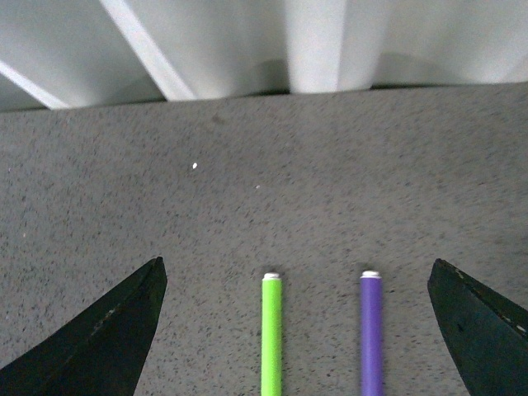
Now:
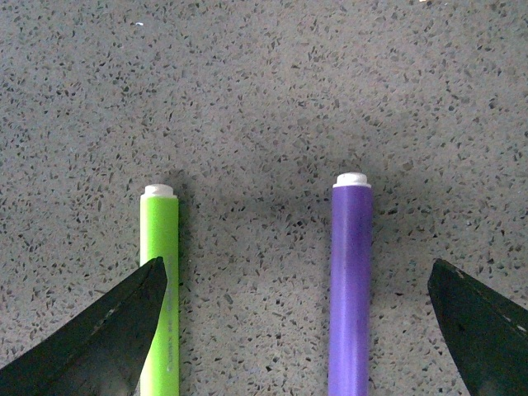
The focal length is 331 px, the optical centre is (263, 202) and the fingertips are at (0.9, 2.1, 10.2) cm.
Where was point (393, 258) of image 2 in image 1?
[393, 316]
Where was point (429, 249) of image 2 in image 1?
[412, 312]
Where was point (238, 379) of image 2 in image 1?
[312, 380]
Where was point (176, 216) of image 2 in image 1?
[280, 290]
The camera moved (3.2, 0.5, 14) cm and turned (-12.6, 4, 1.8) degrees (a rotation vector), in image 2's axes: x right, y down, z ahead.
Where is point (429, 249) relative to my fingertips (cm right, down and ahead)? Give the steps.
Match in image 1: (412, 312)
Lens distortion: small
Without the rotation = (412, 312) rotated by (12.6, -4, -1.8) degrees = (381, 230)
Parallax in x = 381 - 429 = -48 px
Pixels from centre = 381 - 263 = 118 px
Depth = (focal length · move right - pixels from centre · move ahead) / parallax = (331 · 3.2 - 118 · 14) / (-48) = (1059.2 - 1652) / (-48) = -592.8 / (-48) = 12.3 cm
Right of the camera = (x - centre x) · depth / focal length = (429 - 263) · 12.3 / 331 = 6.2 cm
Down from the camera = (y - centre y) · depth / focal length = (249 - 202) · 12.3 / 331 = 1.7 cm
From the fingertips = (right, down, depth) - fingertips = (6.2, 1.7, 12.3) - (0.9, 2.1, 10.2) = (5.3, -0.4, 2.1) cm
Would the fingertips close on that exact spot? no
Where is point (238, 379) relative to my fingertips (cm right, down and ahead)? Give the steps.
Match in image 1: (312, 380)
Lens distortion: small
Without the rotation = (312, 380) rotated by (12.6, -4, -1.8) degrees = (289, 293)
Parallax in y = 293 - 379 = -86 px
Pixels from centre = 293 - 202 = 91 px
Depth = (focal length · move down - pixels from centre · move ahead) / parallax = (331 · 0.5 - 91 · 14) / (-86) = (165.5 - 1274) / (-86) = -1108.5 / (-86) = 12.9 cm
Right of the camera = (x - centre x) · depth / focal length = (238 - 263) · 12.9 / 331 = -1.0 cm
Down from the camera = (y - centre y) · depth / focal length = (379 - 202) · 12.9 / 331 = 6.9 cm
From the fingertips = (right, down, depth) - fingertips = (-1.0, 6.9, 12.9) - (0.9, 2.1, 10.2) = (-1.9, 4.8, 2.7) cm
Would the fingertips close on that exact spot? no
